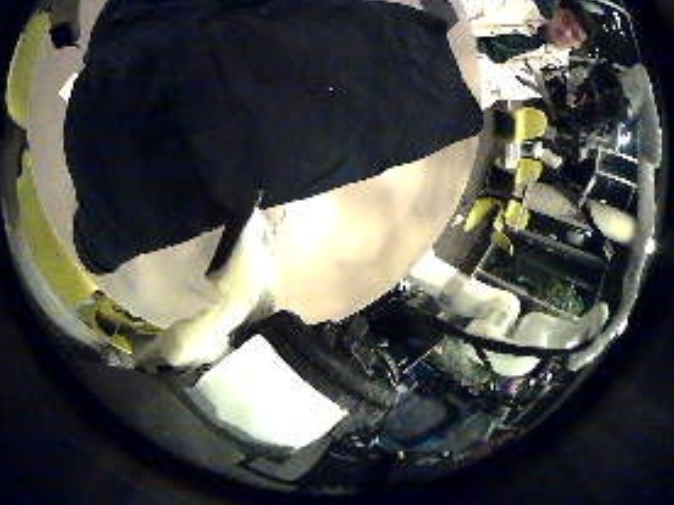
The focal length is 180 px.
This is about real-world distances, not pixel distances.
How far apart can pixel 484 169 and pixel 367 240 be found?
288.5cm

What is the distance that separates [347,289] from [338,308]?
4.9cm

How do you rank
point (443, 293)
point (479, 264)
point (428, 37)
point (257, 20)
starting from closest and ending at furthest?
point (257, 20)
point (428, 37)
point (443, 293)
point (479, 264)

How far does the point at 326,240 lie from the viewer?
0.25m

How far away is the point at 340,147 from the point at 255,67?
112mm

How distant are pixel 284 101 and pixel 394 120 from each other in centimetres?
13.5

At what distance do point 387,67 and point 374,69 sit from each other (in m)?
0.02

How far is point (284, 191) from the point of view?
159 mm

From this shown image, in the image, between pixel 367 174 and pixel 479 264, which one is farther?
pixel 479 264

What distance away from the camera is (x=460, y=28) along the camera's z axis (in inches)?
5.37

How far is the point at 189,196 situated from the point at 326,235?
0.542 feet

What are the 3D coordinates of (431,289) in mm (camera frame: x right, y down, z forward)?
(240, 113, 488)

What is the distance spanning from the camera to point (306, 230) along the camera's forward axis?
0.23 m

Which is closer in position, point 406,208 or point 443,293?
point 406,208

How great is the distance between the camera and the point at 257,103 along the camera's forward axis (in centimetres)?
10.4

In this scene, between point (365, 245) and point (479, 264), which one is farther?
point (479, 264)

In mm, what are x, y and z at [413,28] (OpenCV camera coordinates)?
(116, -277, 106)

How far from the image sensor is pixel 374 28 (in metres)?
0.09

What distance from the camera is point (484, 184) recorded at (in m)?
2.24

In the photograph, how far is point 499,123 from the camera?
178.6 centimetres

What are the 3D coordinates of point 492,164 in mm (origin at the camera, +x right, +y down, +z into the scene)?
(2453, -1046, 2137)

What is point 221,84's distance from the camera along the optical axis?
0.08 metres

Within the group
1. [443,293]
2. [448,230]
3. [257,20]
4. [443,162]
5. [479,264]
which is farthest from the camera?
[479,264]
